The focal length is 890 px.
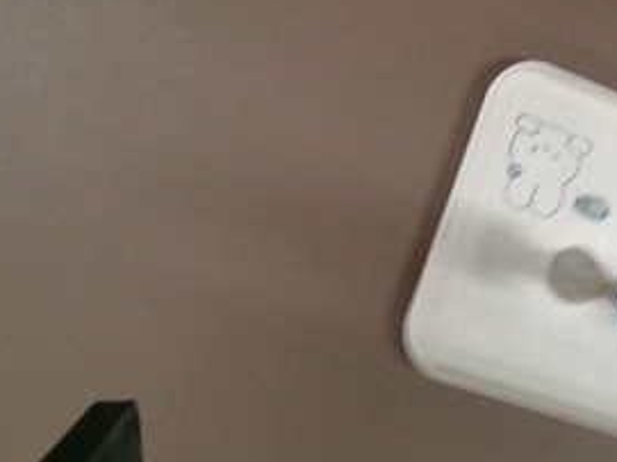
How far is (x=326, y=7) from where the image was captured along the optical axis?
56.3 cm

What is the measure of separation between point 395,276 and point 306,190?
0.270 ft

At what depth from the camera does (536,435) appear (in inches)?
24.16

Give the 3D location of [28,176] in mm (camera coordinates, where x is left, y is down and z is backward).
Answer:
(163, -34, -553)

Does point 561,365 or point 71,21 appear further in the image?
point 561,365

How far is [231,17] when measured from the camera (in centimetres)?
55.7

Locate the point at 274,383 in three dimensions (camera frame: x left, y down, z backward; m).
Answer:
(0.019, 0.095, -0.586)

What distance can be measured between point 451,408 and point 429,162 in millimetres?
166

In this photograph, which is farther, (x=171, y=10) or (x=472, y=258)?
(x=472, y=258)

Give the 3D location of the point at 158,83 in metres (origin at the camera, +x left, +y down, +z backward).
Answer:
(0.091, -0.092, -0.556)

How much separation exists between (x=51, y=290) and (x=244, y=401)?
0.136 m

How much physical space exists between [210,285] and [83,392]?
9.6 cm

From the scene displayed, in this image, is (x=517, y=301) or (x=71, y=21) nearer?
(x=71, y=21)

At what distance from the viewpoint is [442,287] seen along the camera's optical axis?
59.0 centimetres

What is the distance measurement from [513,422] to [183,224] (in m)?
0.259

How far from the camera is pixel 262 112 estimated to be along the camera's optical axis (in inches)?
22.28

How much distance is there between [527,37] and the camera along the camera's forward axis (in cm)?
58.1

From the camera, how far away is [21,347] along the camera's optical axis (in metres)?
0.564

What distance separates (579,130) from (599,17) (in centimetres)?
8.2

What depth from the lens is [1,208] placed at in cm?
55.4

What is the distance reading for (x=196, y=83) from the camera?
0.559 m
